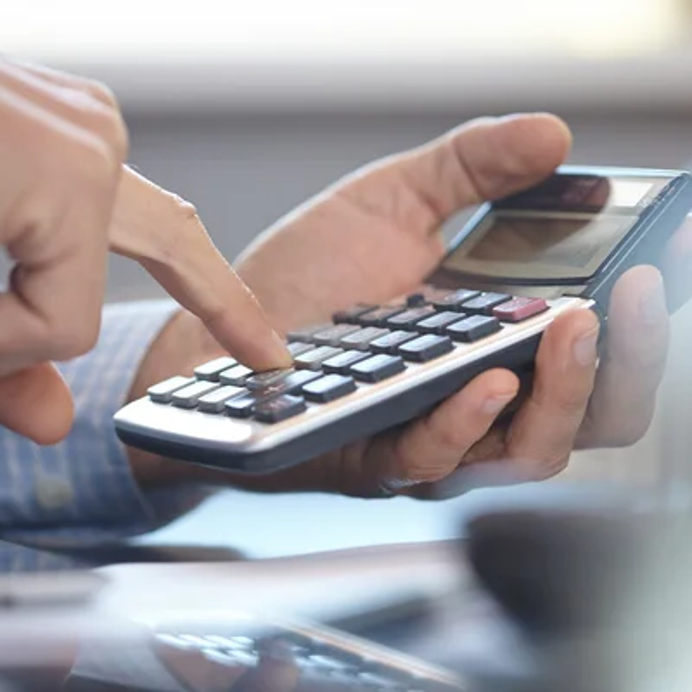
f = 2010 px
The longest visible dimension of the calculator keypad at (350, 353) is 4 inches.
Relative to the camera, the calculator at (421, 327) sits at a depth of 18 inches.
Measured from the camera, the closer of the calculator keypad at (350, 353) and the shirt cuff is the calculator keypad.
